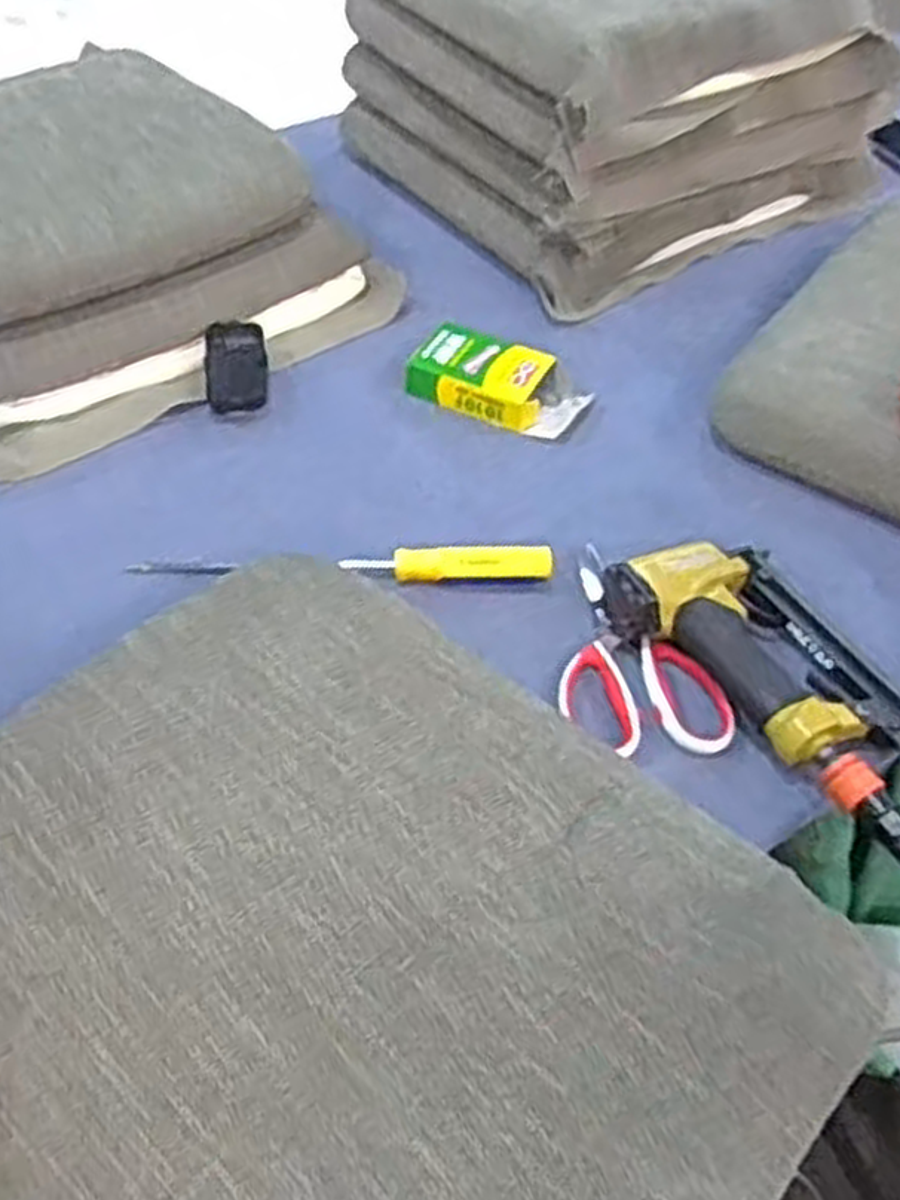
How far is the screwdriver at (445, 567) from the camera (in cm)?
82.7
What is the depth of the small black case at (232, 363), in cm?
100.7
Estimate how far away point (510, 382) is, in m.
0.977
